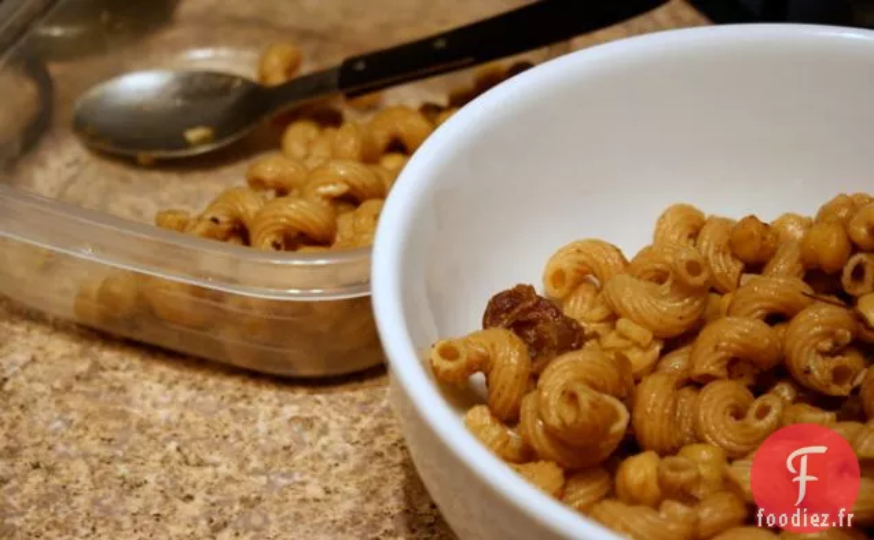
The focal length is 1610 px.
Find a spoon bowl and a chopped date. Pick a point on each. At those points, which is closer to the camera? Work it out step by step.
Spoon bowl: at (169, 113), depth ≈ 56.9 cm
Chopped date: at (533, 322), depth ≈ 39.8 cm
Depths: 39.8 < 56.9
Closer: chopped date
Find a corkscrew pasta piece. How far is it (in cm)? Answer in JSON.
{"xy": [577, 410], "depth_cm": 35.4}
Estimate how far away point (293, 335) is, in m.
0.45
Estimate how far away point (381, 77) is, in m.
0.53
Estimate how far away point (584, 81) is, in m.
0.41
